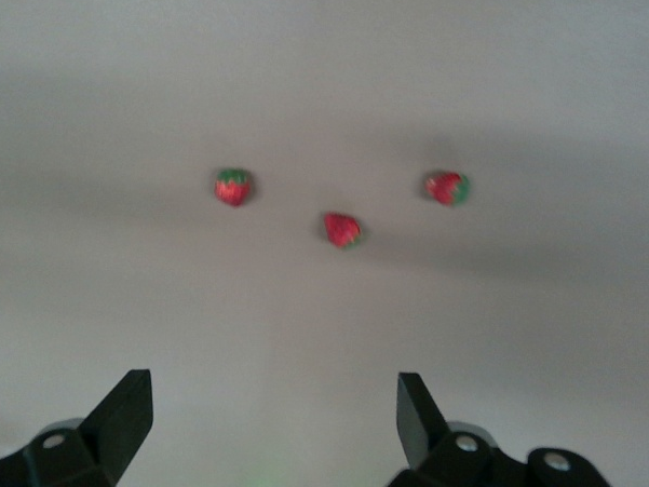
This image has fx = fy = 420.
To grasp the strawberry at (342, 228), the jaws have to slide right.
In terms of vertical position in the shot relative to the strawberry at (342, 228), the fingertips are further down.
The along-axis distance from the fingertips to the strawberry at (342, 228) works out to 23.1 centimetres.
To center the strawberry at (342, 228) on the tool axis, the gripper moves 4.7 centimetres to the right and 3.4 centimetres up.
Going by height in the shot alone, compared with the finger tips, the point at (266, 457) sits lower.
